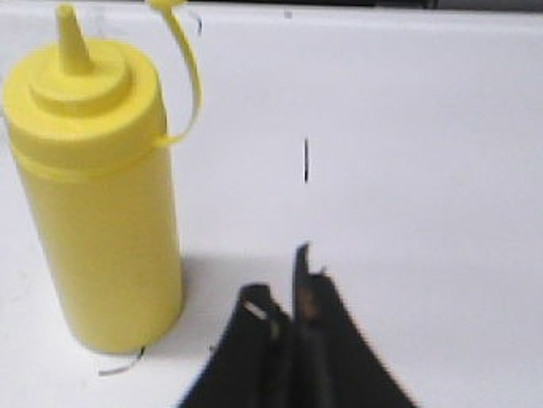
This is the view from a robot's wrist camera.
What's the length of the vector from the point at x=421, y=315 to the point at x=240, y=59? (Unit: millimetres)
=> 233
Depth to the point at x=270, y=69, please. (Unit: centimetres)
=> 55.3
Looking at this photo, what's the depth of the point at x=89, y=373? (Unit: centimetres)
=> 40.1
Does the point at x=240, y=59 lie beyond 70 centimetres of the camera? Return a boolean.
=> False
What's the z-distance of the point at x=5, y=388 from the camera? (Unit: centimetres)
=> 39.5
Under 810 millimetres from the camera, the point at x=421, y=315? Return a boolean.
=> True
